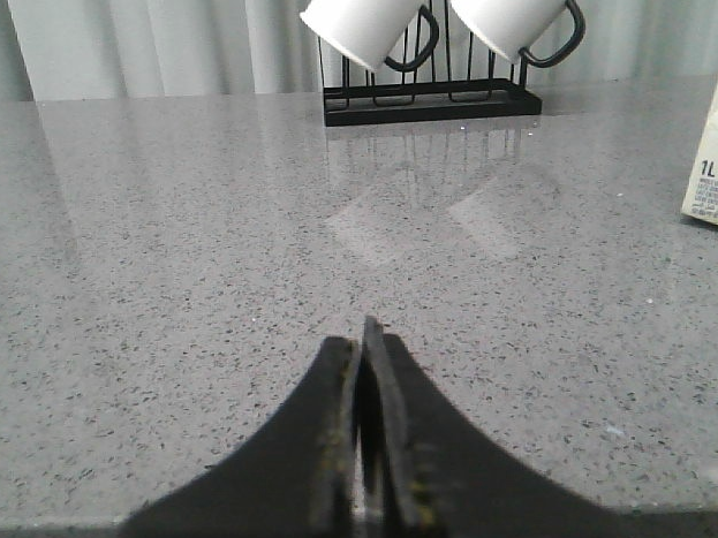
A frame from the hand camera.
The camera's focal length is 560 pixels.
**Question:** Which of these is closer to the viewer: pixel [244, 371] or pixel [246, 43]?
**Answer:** Pixel [244, 371]

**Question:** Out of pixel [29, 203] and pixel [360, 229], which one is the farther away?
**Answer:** Pixel [29, 203]

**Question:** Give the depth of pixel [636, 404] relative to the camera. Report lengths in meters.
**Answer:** 0.209 metres

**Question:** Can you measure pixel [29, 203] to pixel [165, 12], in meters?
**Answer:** 0.375 metres

